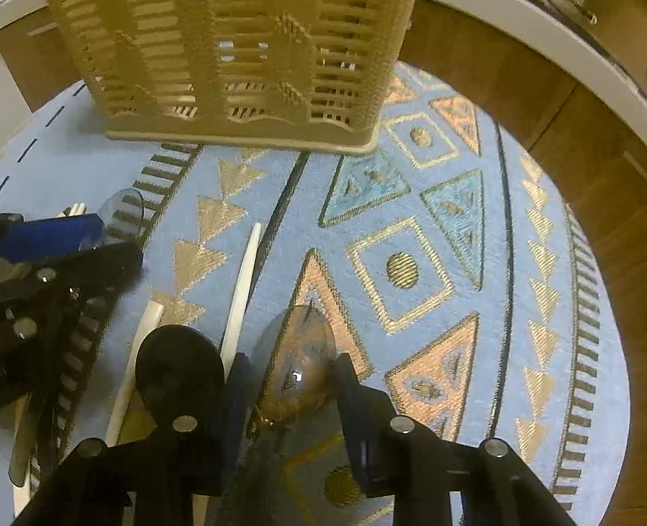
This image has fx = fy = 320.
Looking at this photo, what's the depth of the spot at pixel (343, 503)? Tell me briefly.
It's roughly 4.1 inches from the lens.
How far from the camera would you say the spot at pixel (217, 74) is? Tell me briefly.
It's 5.2 inches away.
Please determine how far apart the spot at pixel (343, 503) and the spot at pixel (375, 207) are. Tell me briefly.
~5.6 inches
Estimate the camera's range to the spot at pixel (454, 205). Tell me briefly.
Approximately 6.9 inches.
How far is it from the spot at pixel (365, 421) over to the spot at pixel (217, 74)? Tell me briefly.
Estimated: 6.2 inches.
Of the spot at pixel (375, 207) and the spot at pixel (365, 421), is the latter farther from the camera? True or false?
false
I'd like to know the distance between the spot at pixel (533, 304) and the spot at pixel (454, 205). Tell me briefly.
Somewhere around 2.9 inches.
